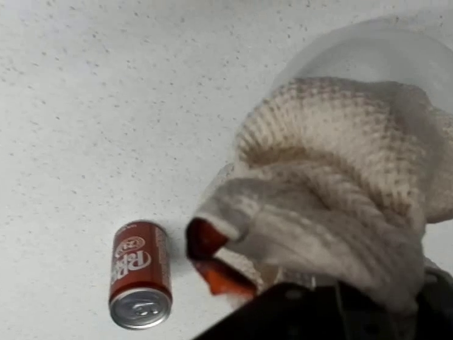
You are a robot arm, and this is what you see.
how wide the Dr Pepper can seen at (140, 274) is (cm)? 5.3 centimeters
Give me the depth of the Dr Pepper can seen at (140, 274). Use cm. 40.3 centimeters
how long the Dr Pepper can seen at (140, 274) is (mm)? 113 millimeters
